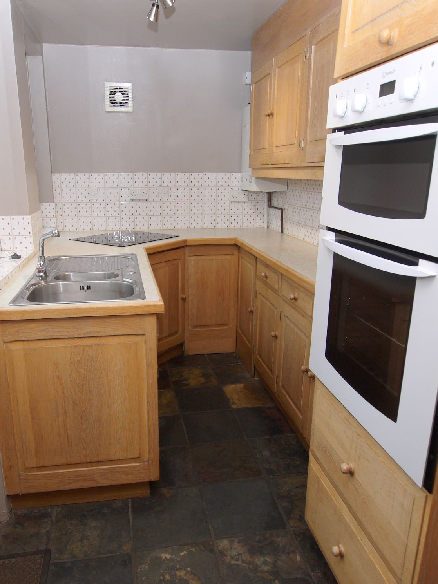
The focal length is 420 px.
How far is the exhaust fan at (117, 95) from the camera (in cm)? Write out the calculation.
Edges: (118, 82), (118, 112)
Physical size ≈ 22.2 cm
Size in pixels = 112 - 82 = 30 px
Distance = focal length * physical size / size in pixels = 420 * 22.2 / 30 = 310.8 cm
